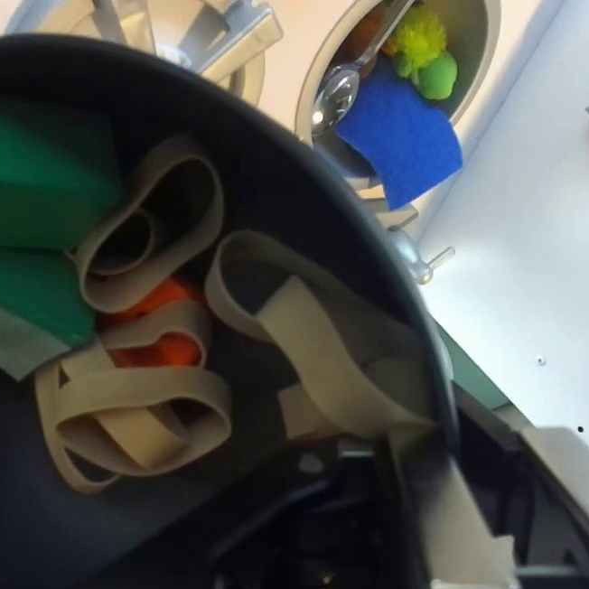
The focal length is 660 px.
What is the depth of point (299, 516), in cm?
10.8
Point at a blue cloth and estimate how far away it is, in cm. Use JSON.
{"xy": [394, 127], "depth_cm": 46.3}
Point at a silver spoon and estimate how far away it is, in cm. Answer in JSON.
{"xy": [337, 93], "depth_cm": 42.6}
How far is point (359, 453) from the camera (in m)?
0.123
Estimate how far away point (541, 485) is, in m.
0.106
